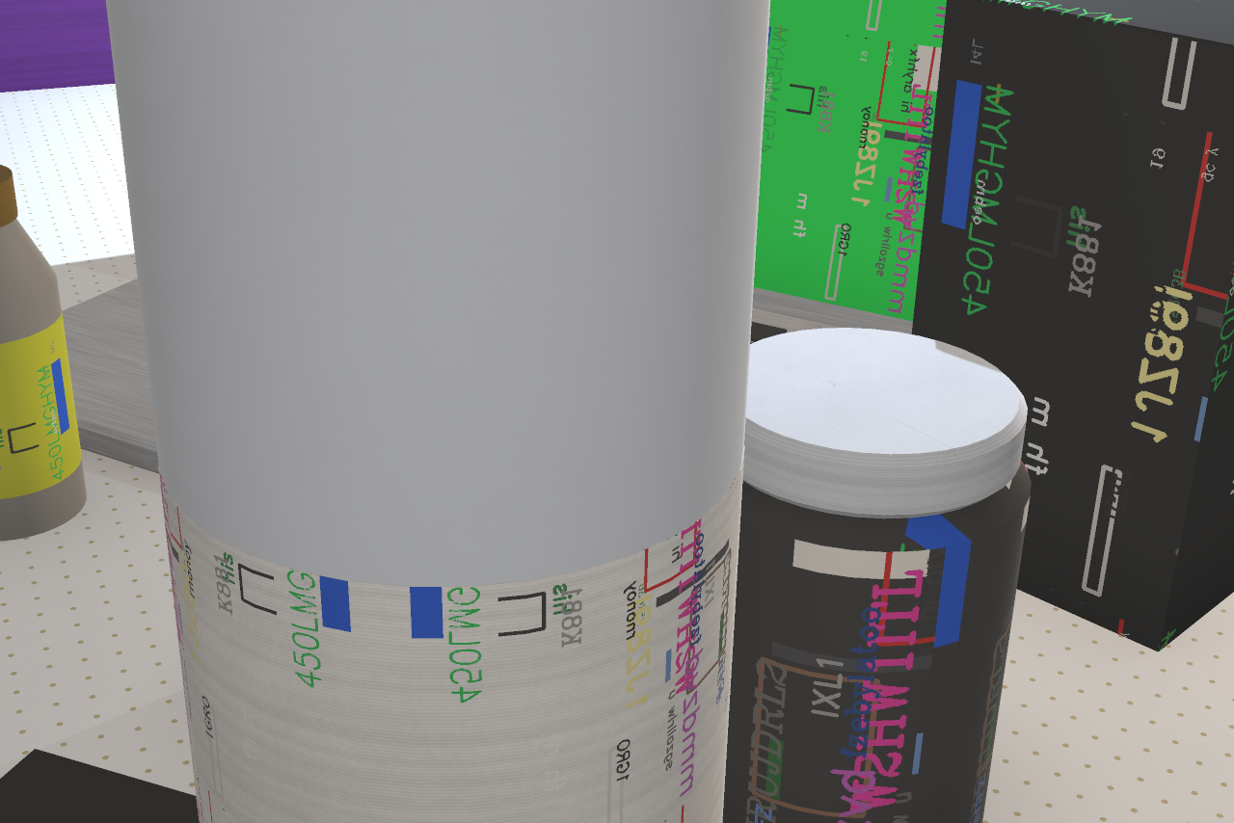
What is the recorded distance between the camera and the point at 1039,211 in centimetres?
46.3

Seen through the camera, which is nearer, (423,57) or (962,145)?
(423,57)

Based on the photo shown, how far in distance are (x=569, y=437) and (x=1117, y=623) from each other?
32.2 centimetres

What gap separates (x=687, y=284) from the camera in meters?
0.212

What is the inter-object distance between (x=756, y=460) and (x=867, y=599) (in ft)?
0.121

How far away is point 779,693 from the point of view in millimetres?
361

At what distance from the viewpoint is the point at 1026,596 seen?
0.507m

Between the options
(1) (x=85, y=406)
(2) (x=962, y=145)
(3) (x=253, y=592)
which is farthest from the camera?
(1) (x=85, y=406)

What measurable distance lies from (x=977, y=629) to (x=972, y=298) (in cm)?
15.6

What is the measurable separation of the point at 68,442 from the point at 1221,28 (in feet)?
1.191

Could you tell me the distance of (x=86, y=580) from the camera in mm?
504

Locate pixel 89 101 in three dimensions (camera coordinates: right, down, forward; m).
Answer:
(-0.312, -0.183, 0.982)

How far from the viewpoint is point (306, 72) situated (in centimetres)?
18.7

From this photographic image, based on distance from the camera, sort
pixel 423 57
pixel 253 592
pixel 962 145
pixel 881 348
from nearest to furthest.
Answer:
pixel 423 57 → pixel 253 592 → pixel 881 348 → pixel 962 145

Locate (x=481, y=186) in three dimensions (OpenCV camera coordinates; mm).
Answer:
(-16, -26, 192)

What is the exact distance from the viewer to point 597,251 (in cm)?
20.0

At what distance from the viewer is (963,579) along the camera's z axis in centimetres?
34.8

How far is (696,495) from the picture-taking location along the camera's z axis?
9.02 inches

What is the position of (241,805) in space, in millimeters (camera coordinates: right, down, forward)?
(-55, 58, 244)

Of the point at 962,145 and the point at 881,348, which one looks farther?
the point at 962,145

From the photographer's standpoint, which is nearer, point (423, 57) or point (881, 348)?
point (423, 57)

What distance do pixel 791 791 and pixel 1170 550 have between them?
158 mm

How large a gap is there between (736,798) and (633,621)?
16.7 cm
